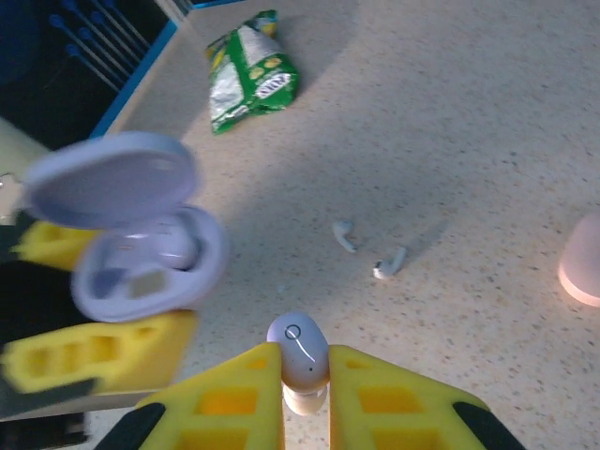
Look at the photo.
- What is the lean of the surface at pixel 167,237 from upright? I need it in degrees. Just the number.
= 88
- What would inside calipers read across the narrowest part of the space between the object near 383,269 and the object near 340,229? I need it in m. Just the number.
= 0.03
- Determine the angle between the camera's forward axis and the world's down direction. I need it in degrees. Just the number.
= 38
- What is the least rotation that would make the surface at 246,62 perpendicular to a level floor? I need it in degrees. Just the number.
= 66
